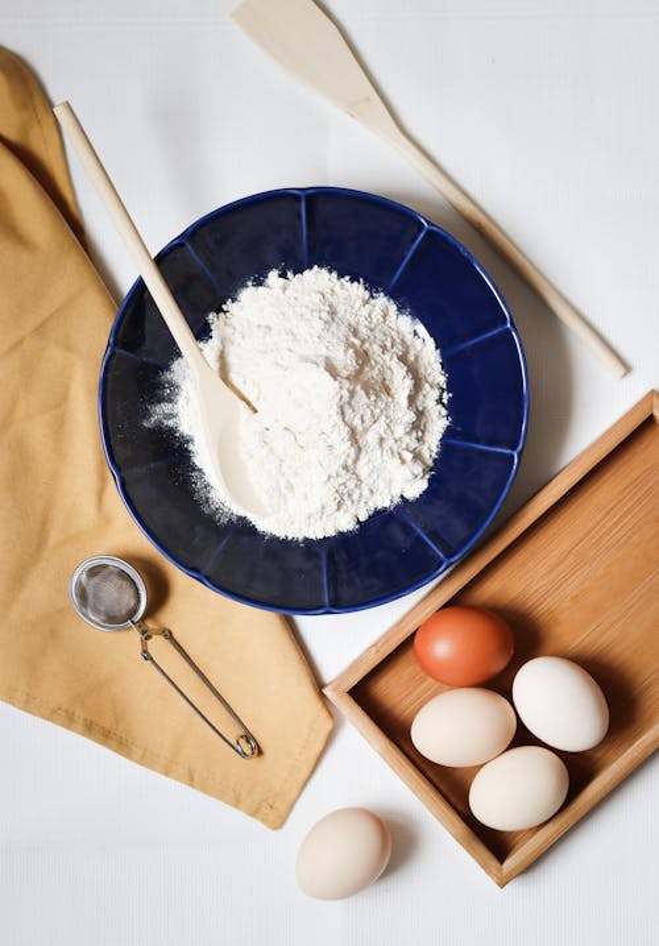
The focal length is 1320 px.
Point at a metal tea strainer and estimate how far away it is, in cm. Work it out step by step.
Pixel: (124, 610)
Endpoints: (82, 563), (253, 755)
Size in pixels = √((253 − 82)² + (755 − 563)²) = 257 px
Real size ≈ 14.6 cm
Distance from the camera = focal length × real size / size in pixels = 1320 × 14.6 / 257 = 75.0 cm
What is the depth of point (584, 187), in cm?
75.5
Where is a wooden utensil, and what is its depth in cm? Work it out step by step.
Pixel: (203, 374)
Endpoints: (65, 102), (262, 513)
Size in pixels = √((262 − 65)² + (513 − 102)²) = 456 px
Real size ≈ 23.8 cm
Distance from the camera = focal length × real size / size in pixels = 1320 × 23.8 / 456 = 68.9 cm
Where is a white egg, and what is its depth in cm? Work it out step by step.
Pixel: (464, 726)
Endpoints: (410, 737), (515, 717)
Size in pixels = √((515 − 410)² + (737 − 717)²) = 107 px
Real size ≈ 5.8 cm
Distance from the camera = focal length × real size / size in pixels = 1320 × 5.8 / 107 = 71.6 cm
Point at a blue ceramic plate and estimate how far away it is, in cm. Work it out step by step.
Pixel: (415, 290)
Endpoints: (265, 606), (372, 195)
Size in pixels = √((372 − 265)² + (606 − 195)²) = 425 px
Real size ≈ 23.2 cm
Distance from the camera = focal length × real size / size in pixels = 1320 × 23.2 / 425 = 72.1 cm
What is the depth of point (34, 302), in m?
0.744
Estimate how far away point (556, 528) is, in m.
0.742
